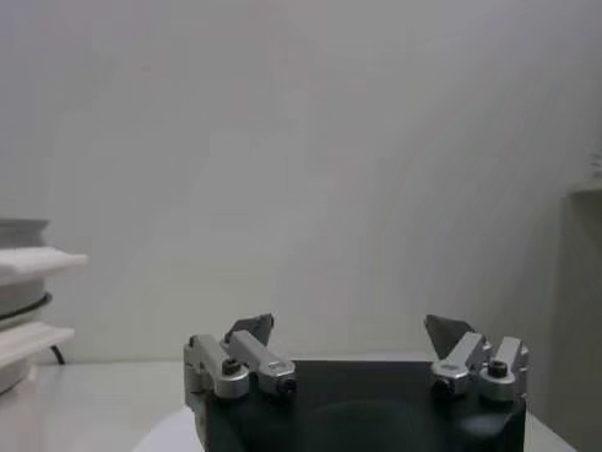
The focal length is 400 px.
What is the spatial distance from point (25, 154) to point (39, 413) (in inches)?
17.04

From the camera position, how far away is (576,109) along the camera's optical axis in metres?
0.702

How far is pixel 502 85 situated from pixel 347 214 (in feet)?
1.190

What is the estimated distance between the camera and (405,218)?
26.90 inches

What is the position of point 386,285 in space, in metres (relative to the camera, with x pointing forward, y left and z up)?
(0.683, -0.149, -0.102)

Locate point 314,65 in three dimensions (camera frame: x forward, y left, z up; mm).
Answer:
(661, -24, 263)

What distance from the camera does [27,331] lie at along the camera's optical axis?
1.069 ft

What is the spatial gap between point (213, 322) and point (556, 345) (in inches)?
24.64

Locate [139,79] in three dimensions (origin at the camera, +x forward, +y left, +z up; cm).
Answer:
(64.5, 25.1, 22.8)

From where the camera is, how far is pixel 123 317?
65.4 cm

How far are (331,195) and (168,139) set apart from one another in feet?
0.902

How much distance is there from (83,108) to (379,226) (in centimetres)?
50.4

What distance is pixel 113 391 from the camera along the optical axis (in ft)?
1.777

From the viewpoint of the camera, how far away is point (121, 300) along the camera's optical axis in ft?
2.146

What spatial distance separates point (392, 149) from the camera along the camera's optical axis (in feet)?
2.221

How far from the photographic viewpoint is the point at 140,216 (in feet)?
2.149

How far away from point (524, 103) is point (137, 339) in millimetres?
773

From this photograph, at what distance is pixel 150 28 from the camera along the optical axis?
643 mm
